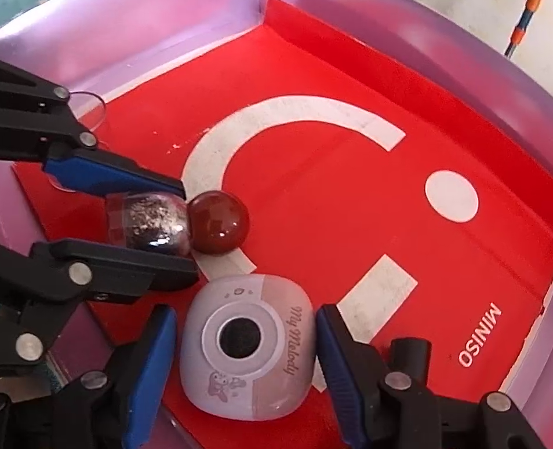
(1) Who's closer to the camera, the point at (431, 105) or the point at (225, 32)?
Solution: the point at (431, 105)
(2) The point at (461, 32) nearer to the lens than the point at (85, 306)?
Solution: no
(3) In this image, is the point at (371, 332) over 0.2 metres away from the camera?
Solution: no
